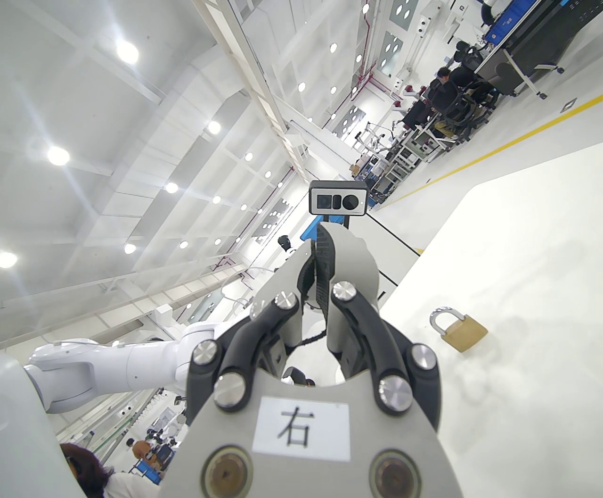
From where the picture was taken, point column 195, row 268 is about 5.8 m away.
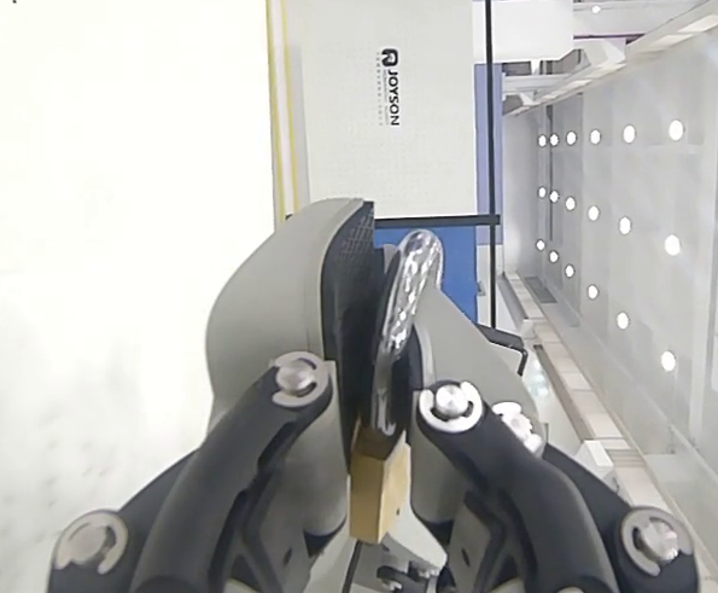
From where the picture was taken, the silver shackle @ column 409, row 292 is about 0.1 m away.
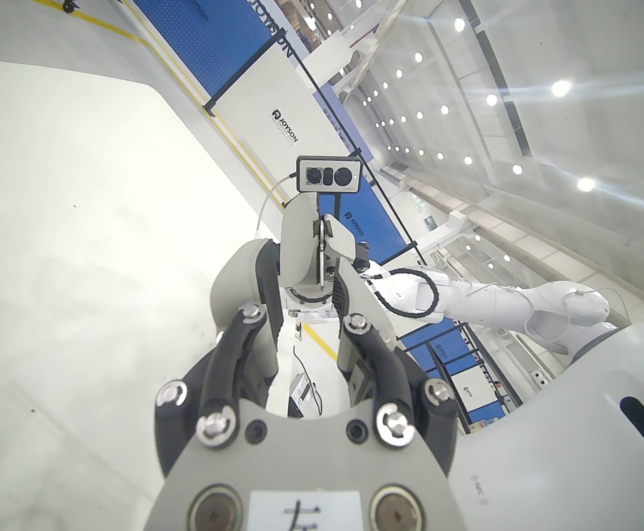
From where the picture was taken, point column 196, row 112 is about 2.3 m away.
